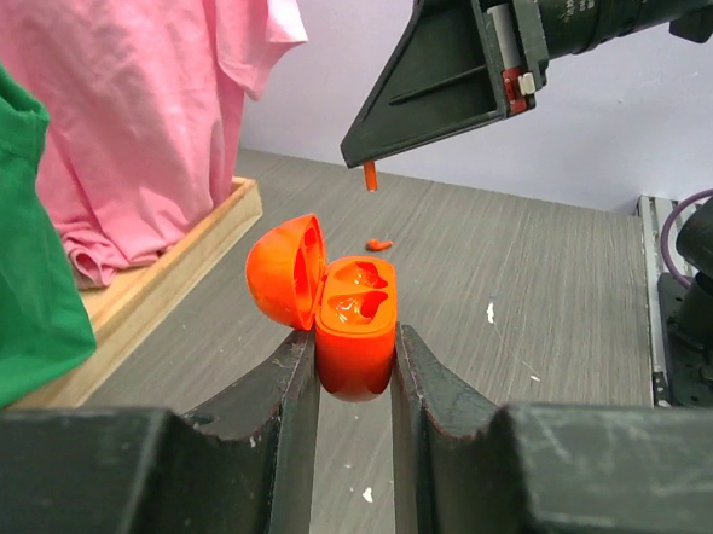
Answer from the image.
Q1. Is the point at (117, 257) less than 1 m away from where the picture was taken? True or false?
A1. True.

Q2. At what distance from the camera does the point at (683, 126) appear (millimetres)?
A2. 630 mm.

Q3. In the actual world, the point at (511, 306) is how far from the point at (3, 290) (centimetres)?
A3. 44.5 cm.

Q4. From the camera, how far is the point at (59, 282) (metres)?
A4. 0.328 m.

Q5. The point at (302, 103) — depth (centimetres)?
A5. 82.2 cm.

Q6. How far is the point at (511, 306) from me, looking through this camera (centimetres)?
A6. 50.1 cm.

